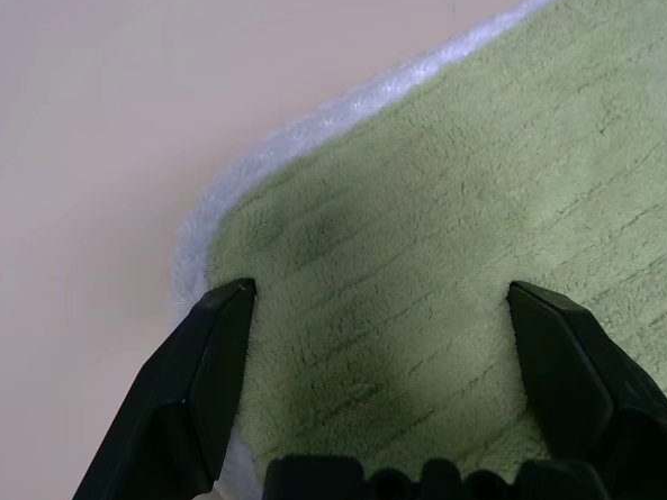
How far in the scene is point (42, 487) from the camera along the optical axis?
0.117 meters

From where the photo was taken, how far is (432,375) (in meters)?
0.119

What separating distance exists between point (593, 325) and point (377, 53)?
10.4cm

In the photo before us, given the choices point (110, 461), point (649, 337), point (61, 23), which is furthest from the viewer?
point (61, 23)

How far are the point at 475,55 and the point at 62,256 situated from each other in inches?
5.60

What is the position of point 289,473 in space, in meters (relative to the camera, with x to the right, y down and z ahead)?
(-0.006, 0.031, 0.061)

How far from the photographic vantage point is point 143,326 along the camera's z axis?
0.414 ft

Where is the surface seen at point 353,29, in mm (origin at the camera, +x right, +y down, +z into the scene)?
(7, -73, 148)

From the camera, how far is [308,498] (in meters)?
0.057

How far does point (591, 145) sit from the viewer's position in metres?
0.131

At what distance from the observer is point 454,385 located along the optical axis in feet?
0.385

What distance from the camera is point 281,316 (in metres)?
0.127

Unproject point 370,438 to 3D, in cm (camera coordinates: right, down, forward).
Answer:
(1.0, 5.0, 11.7)

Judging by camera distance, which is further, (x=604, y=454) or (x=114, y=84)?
(x=114, y=84)

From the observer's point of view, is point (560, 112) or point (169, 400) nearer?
point (169, 400)

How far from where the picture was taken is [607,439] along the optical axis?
74 millimetres

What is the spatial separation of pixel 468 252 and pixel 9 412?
5.29 inches

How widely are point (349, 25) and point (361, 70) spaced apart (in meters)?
0.018

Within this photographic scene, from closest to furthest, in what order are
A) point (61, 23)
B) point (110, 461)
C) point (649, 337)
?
1. point (110, 461)
2. point (649, 337)
3. point (61, 23)

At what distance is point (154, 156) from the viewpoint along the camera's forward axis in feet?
0.460

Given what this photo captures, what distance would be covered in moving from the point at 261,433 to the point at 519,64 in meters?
0.135

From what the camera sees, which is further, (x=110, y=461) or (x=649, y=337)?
(x=649, y=337)
